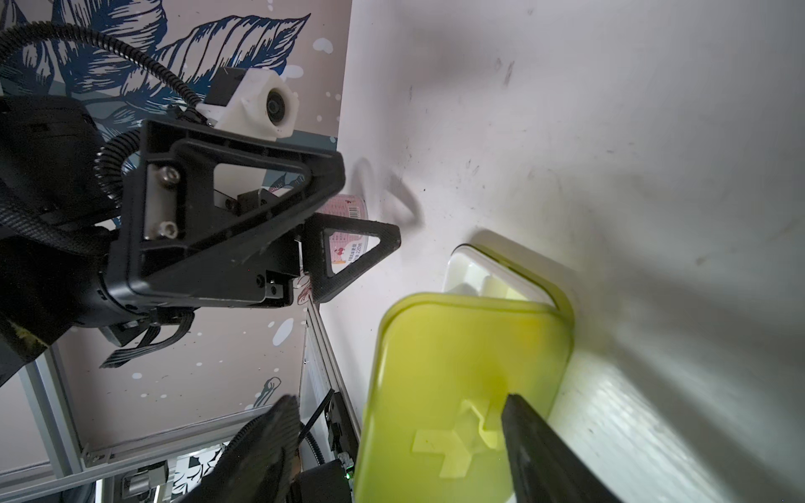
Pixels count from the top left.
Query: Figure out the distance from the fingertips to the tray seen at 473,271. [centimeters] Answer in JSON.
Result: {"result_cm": 7.9}
